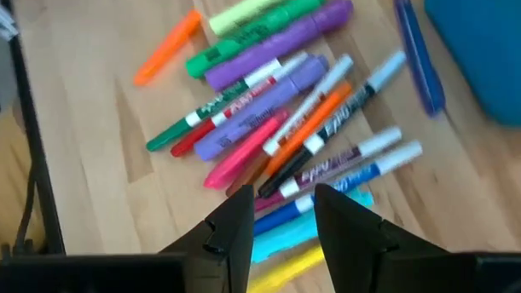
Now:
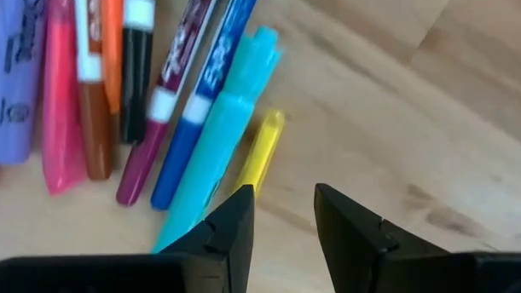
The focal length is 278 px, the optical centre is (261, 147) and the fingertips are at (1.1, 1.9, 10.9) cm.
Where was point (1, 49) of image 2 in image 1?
[243, 116]
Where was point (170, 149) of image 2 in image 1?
[275, 211]
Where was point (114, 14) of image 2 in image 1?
[302, 135]
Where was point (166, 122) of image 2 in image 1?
[285, 197]
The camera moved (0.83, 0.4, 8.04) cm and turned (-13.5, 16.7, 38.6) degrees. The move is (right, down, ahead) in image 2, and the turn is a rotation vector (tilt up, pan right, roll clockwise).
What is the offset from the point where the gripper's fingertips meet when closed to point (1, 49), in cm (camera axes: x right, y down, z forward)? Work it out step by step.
In image 1: (243, 116)
Lens distortion: small
Without the rotation = (243, 116) rotated by (13.5, -16.7, -38.6) degrees = (120, 96)
Parallax in x = 120 - 1 = 119 px
Pixels from centre = 120 - 261 = -141 px
Depth = (focal length * move right - pixels from centre * move ahead) / parallax = (278 * 0.83 - (-141) * 8.04) / 119 = (230.74 - (-1133.64)) / 119 = 1364.38 / 119 = 11.5 cm
Right of the camera: about -10.9 cm
Down from the camera: about -4.1 cm
From the fingertips = (right, down, depth) - fingertips = (-10.9, -4.1, 11.5) - (1.1, 1.9, 10.9) = (-12.0, -6.0, 0.6) cm
Would closing now pinch that exact spot? no
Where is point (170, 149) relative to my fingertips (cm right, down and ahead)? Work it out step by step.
In image 1: (275, 211)
Lens distortion: small
Without the rotation = (275, 211) rotated by (13.5, -16.7, -38.6) degrees = (215, 153)
Parallax in x = 215 - 170 = 45 px
Pixels from centre = 215 - 261 = -46 px
Depth = (focal length * move right - pixels from centre * move ahead) / parallax = (278 * 0.83 - (-46) * 8.04) / 45 = (230.74 - (-369.84)) / 45 = 600.58 / 45 = 13.3 cm
Right of the camera = (x - centre x) * depth / focal length = (170 - 261) * 13.3 / 278 = -4.4 cm
Down from the camera = (y - centre y) * depth / focal length = (149 - 147) * 13.3 / 278 = 0.1 cm
From the fingertips = (right, down, depth) - fingertips = (-4.4, 0.1, 13.3) - (1.1, 1.9, 10.9) = (-5.5, -1.8, 2.4) cm
Would closing now pinch that exact spot? no
